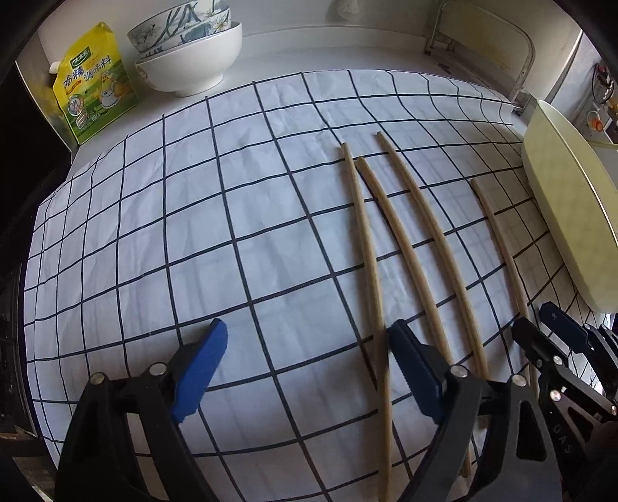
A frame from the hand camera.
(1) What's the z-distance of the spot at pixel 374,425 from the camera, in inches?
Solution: 3.9
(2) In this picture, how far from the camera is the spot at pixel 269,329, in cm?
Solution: 11.8
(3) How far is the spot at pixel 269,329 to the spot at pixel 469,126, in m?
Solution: 0.292
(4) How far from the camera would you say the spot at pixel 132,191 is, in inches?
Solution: 6.1
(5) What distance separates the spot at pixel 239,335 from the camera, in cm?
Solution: 11.7
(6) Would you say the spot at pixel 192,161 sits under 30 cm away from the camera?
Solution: Yes
